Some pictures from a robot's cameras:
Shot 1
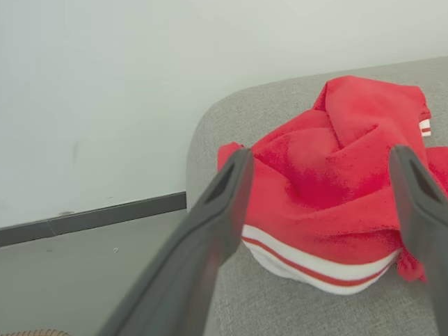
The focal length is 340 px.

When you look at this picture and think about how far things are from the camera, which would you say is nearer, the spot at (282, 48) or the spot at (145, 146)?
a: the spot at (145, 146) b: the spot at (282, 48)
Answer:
b
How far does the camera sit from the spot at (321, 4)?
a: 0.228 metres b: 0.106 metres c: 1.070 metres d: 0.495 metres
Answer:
d
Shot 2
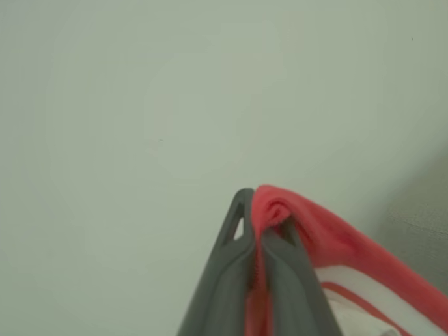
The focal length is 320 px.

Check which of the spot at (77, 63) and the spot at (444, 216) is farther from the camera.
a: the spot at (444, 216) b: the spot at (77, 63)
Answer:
a
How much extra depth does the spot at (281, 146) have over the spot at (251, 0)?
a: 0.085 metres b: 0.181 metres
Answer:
a
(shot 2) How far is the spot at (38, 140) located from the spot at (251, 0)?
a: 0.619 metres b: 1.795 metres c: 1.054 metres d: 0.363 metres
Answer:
d
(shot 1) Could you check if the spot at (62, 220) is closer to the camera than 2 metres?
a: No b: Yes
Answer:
b
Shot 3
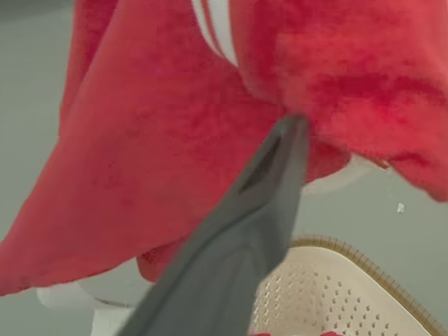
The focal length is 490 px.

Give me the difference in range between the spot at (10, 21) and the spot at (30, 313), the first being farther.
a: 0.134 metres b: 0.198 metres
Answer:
b
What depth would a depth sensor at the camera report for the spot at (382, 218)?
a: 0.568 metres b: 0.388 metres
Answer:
a
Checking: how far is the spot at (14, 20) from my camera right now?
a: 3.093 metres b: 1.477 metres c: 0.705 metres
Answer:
c
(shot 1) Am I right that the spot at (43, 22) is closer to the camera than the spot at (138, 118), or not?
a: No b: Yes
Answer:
b
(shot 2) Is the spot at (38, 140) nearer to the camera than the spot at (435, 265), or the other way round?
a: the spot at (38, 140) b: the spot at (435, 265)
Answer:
a
